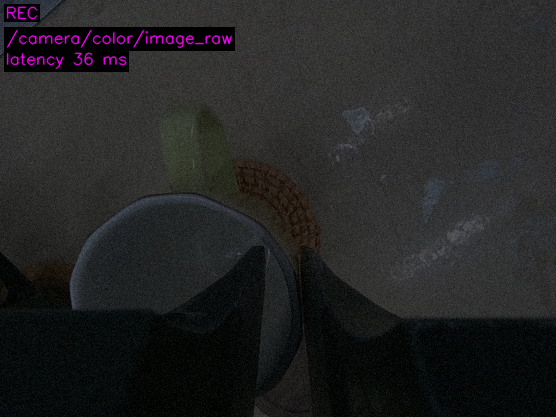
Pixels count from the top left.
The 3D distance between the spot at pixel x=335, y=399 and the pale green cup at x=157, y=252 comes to 9.6 cm.
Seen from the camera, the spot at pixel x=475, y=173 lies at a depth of 22.3 cm.
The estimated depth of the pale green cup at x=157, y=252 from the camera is 14.0 cm.
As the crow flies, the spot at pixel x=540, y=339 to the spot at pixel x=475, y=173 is 21.9 cm.
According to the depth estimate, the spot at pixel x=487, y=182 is 22.3 cm from the camera.
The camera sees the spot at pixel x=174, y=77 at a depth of 22.9 cm.
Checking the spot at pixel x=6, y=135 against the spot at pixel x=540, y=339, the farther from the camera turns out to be the spot at pixel x=6, y=135.
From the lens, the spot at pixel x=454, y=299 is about 23.3 cm away.
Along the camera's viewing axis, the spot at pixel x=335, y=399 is 7.3 cm out.
